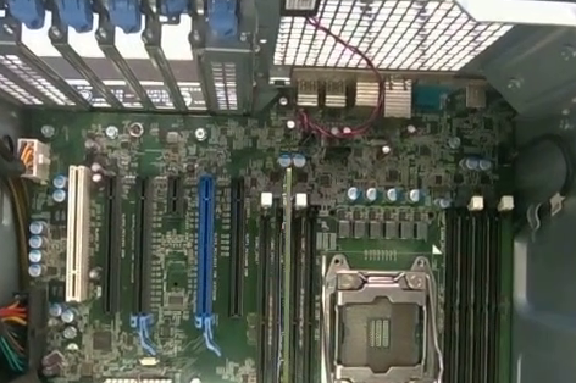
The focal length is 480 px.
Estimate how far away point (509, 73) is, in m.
0.259
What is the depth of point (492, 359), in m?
0.322
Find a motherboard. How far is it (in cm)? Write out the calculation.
Pixel: (230, 264)
Endpoints: (50, 303), (509, 288)
Apparent size = √((509 − 50)² + (303 − 288)²) = 459 px
Physical size ≈ 30.6 cm
Distance from the camera = focal length × physical size ÷ apparent size = 480 × 30.6 ÷ 459 = 32.0 cm
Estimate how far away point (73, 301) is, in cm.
30.4
